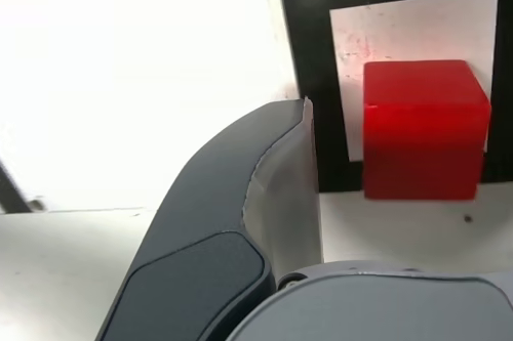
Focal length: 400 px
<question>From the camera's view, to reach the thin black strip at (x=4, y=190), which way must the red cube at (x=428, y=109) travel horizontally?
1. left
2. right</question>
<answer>1</answer>
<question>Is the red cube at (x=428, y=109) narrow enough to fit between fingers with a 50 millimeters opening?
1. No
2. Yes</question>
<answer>2</answer>
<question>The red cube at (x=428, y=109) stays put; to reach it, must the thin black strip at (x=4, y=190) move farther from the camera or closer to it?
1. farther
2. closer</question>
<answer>2</answer>
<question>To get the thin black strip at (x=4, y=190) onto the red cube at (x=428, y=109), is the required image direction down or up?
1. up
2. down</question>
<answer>1</answer>
